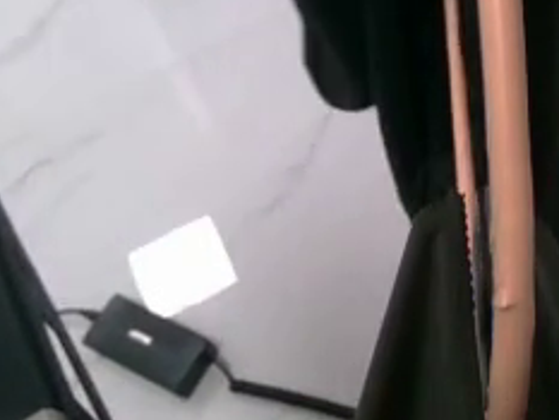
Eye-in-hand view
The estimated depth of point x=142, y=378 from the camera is 1.32 meters.
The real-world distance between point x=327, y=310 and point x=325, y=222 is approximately 0.16 meters.
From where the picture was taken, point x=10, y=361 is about 0.44 meters away.
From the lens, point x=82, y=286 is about 1.48 meters away.
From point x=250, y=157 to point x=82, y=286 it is 0.38 meters.
